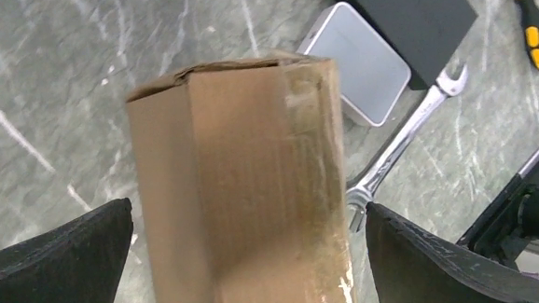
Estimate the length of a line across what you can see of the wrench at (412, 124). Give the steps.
Actual span ≈ 17.3 cm
Edge pixels: (352, 207), (448, 77)
Span in pixels = √((448 − 352)² + (207 − 77)²) = 162 px
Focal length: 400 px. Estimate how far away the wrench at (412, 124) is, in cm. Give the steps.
Distance from the camera = focal length × actual span ÷ span in pixels = 400 × 17.3 ÷ 162 = 42.7 cm
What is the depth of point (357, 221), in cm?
40.1
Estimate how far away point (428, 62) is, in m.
0.39
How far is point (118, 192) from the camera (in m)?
0.31
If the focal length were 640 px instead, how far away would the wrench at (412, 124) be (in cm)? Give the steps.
Distance from the camera = focal length × actual span ÷ span in pixels = 640 × 17.3 ÷ 162 = 68.3 cm
